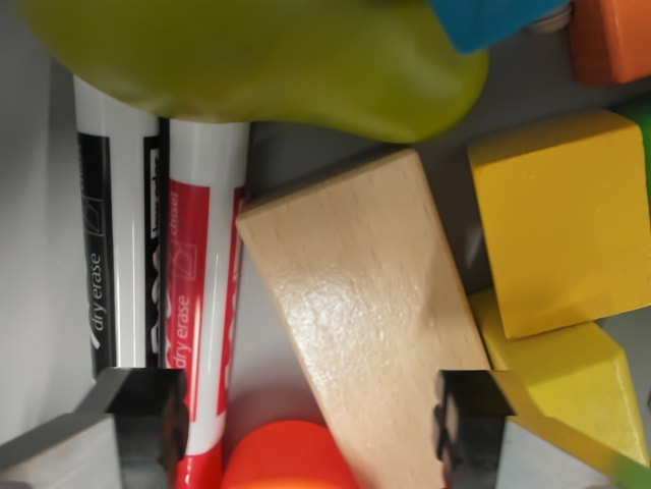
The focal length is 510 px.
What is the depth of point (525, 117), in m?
0.13
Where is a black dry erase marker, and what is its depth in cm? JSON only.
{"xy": [120, 255], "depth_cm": 12.6}
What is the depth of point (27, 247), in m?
0.14
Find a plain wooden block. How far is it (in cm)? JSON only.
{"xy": [366, 316], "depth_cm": 12.5}
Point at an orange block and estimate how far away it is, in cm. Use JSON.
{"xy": [610, 39], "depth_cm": 10.8}
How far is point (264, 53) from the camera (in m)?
0.08
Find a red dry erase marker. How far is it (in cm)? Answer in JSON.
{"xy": [203, 295], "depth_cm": 13.0}
